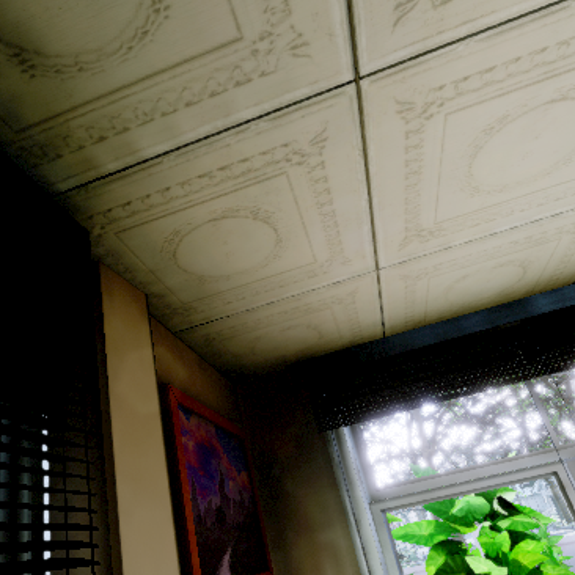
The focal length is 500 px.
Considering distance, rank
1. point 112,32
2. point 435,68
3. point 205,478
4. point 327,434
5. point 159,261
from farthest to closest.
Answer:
point 327,434 → point 205,478 → point 159,261 → point 435,68 → point 112,32

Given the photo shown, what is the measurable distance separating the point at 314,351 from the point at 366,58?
1817 millimetres

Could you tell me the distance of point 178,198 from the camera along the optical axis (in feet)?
4.75

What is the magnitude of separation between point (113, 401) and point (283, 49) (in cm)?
101

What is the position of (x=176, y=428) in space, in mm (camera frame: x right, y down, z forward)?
(-402, 505, 1732)

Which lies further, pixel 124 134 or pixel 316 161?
pixel 316 161

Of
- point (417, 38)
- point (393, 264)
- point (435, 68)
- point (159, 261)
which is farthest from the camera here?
point (393, 264)

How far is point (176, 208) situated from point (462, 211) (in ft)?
3.39

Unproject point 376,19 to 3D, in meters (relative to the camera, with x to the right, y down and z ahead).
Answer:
(0.18, -0.56, 1.13)

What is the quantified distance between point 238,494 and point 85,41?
6.29 feet

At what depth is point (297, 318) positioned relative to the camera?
2363 mm

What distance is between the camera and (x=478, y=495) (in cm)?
401

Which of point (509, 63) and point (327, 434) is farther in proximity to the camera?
point (327, 434)

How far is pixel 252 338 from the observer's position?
2.45m

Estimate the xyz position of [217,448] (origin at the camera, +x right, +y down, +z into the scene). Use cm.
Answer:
(-32, 72, 216)

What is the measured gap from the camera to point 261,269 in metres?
1.90

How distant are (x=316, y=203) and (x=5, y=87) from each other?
924 mm

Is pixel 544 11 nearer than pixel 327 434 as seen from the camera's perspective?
Yes

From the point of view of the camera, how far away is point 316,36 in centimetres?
112

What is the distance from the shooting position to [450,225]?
1.96 meters

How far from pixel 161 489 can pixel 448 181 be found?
1.33 m

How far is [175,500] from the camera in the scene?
1.60 m

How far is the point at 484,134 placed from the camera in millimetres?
1550
